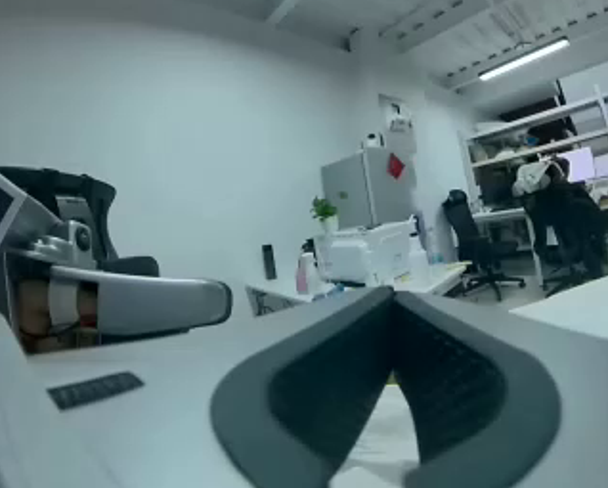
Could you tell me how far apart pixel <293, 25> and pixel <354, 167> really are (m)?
1.45

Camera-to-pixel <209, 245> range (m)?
1.82

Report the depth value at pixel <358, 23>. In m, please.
2.19

